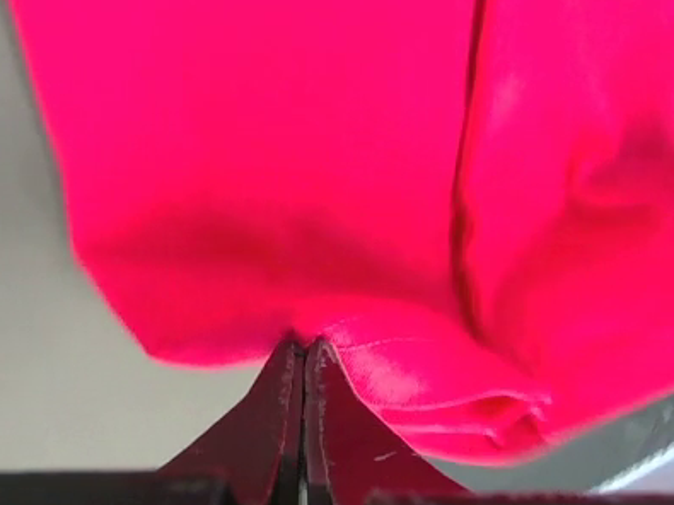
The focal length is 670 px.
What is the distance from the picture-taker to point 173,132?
0.578 feet

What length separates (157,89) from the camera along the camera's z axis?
6.67 inches

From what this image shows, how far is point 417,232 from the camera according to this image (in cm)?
23.0

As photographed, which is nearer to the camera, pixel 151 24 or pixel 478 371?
pixel 151 24

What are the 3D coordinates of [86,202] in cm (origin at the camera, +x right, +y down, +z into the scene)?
(-6.6, -1.3, 17.3)

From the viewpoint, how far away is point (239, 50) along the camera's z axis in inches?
6.95

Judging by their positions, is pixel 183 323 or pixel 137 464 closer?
pixel 183 323

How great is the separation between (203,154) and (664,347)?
163 mm

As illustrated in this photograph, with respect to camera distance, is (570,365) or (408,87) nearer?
(408,87)

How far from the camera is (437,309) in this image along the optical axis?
0.773ft

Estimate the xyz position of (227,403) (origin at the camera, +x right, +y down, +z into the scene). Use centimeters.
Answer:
(-3.9, 5.4, 23.6)

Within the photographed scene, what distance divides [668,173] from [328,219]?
0.437 ft

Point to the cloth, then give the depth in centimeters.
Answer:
[309,118], 19.5 centimeters

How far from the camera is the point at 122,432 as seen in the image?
0.221 metres

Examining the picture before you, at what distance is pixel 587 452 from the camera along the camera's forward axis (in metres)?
0.368

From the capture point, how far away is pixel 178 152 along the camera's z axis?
179mm

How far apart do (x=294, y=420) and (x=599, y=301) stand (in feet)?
0.535

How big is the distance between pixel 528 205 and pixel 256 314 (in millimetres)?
108
